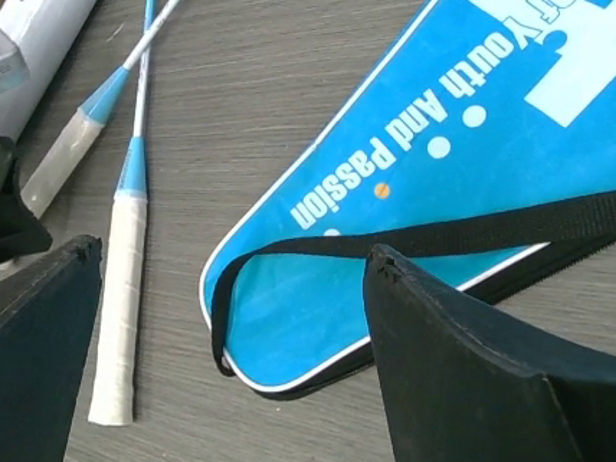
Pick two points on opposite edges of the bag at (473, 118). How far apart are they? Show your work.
True size ≈ 15.0 cm
Edges: (390, 48), (615, 239)
Apparent size = √((615 - 390)² + (239 - 48)²) = 295 px
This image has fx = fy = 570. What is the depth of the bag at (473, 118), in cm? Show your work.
Distance from the camera = focal length × true size / apparent size = 570 × 15.0 / 295 = 29.0 cm
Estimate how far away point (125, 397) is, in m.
0.379
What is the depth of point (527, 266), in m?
0.265
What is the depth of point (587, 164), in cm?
26.1
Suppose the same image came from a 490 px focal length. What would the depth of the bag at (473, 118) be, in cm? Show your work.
Distance from the camera = focal length × true size / apparent size = 490 × 15.0 / 295 = 24.9 cm
